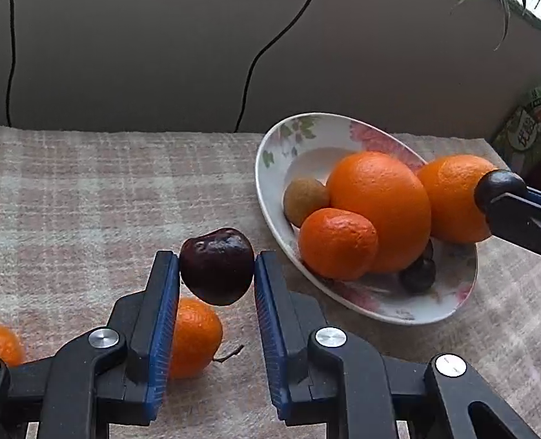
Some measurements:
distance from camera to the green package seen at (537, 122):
71.8 cm
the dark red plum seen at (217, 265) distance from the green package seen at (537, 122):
88.3 cm
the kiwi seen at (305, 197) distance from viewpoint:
22.6 cm
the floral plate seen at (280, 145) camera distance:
26.7 cm
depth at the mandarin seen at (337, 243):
18.6 cm
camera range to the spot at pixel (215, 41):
36.6 cm
